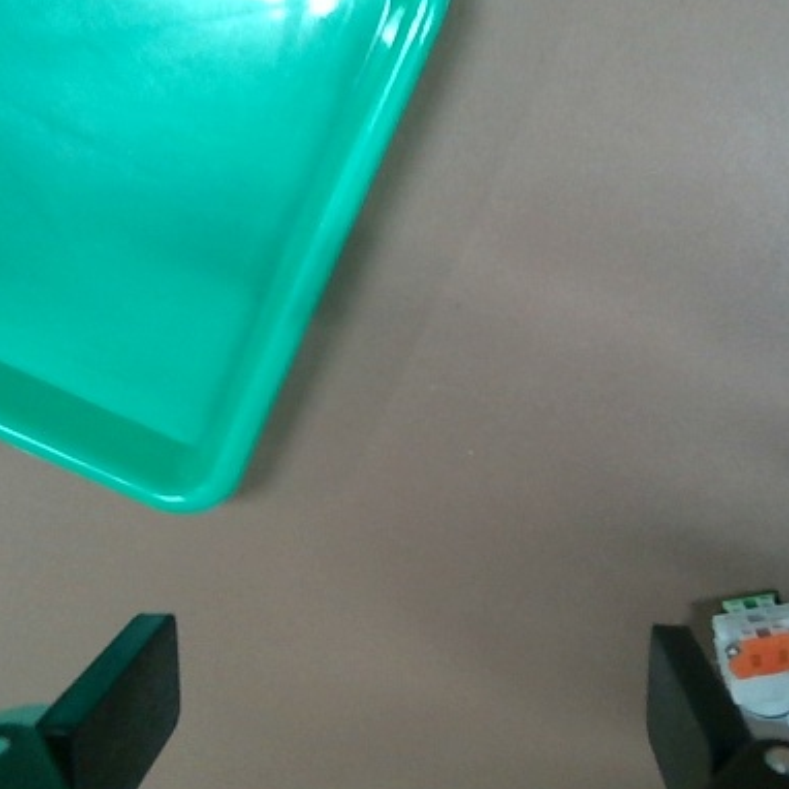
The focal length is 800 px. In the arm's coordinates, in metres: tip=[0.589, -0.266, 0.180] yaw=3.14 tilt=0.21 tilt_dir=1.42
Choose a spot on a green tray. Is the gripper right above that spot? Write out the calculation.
Green tray: pixel (102, 89)
Where the gripper would land: (453, 386)
Error right in the picture: about -0.132 m
Error up in the picture: about 0.123 m
Picture right, in the arm's axes = (cos(yaw), sin(yaw)) = (cos(3.14), sin(3.14)) = (-1.000, 0.002)
Picture up, in the arm's axes = (-sin(yaw), cos(yaw)) = (-0.002, -1.000)
Move = error right * picture right + error up * picture up = -0.132 * (-1.000, 0.002) + 0.123 * (-0.002, -1.000) = (0.132, -0.123) m
New position = tip + move = (0.589, -0.266) + (0.132, -0.123) = (0.721, -0.389) m
Distance to move = sqrt(0.132^2 + (-0.123)^2) = 0.180 m
Lined up (within 0.02 m)? 0.180 >= 0.02, so no
